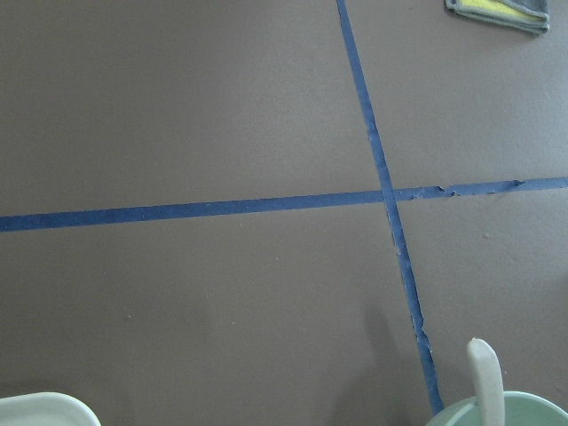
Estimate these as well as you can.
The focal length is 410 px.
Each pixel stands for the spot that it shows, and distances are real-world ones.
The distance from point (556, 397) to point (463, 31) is 33.0 centimeters.
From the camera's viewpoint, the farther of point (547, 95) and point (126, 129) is point (547, 95).
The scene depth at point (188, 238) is 27.6 centimeters.
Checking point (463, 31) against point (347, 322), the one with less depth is point (347, 322).
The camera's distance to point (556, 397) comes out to 30.8 centimeters.
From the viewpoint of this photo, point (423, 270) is 31.2 centimeters away.
